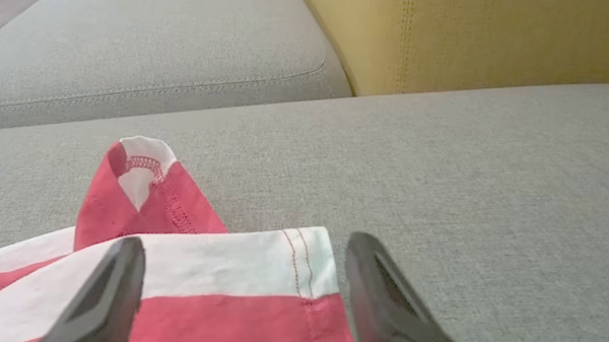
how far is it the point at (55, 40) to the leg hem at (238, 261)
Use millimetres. They're about 592 millimetres apart.
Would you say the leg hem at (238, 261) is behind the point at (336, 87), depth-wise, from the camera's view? no
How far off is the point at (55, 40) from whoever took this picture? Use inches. That's 25.5 inches.
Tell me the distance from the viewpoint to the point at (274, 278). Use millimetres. It's 187 millimetres away.
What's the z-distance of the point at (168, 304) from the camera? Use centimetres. Around 16.7 centimetres.
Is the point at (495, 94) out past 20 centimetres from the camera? yes
